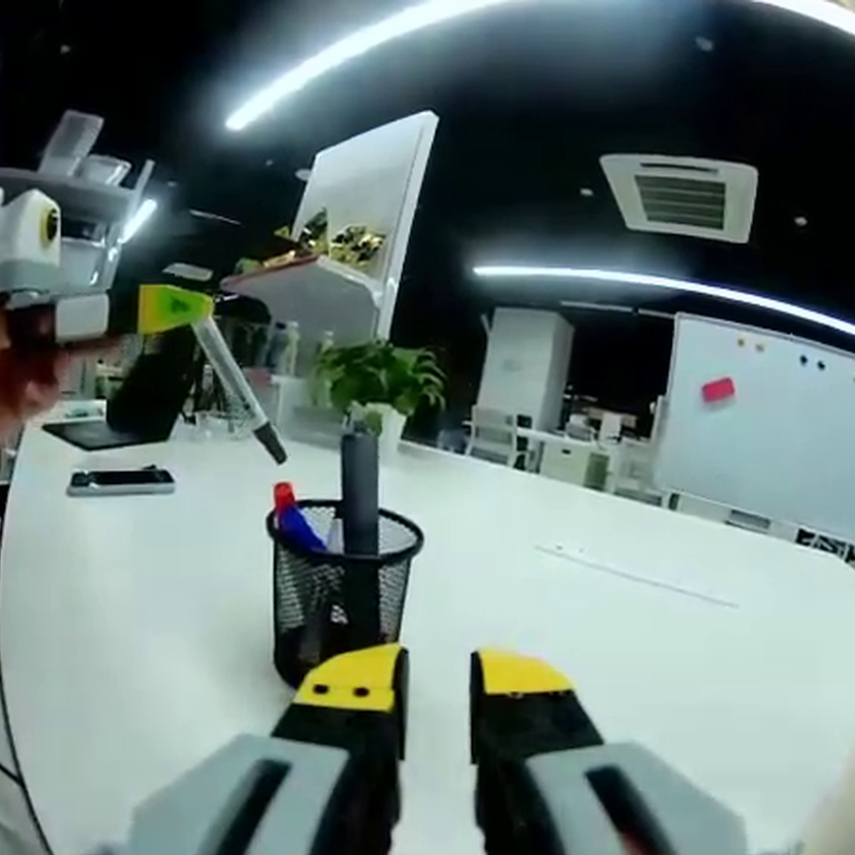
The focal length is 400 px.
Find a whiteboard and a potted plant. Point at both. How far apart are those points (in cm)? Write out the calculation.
Whiteboard: at (749, 445), depth ≈ 97.9 cm
Potted plant: at (377, 380), depth ≈ 94.6 cm
Difference across the image ≈ 111.8 cm
Depth difference = 97.9 − 94.6 = 3.3 cm
Straight-line distance = √(difference across the image² + depth difference²) = √(111.8² + 3.3²) = 111.8 cm
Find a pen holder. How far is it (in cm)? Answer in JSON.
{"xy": [339, 603], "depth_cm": 18.4}
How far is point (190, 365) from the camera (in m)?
0.780
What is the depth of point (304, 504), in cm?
24.3
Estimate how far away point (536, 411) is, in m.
5.283
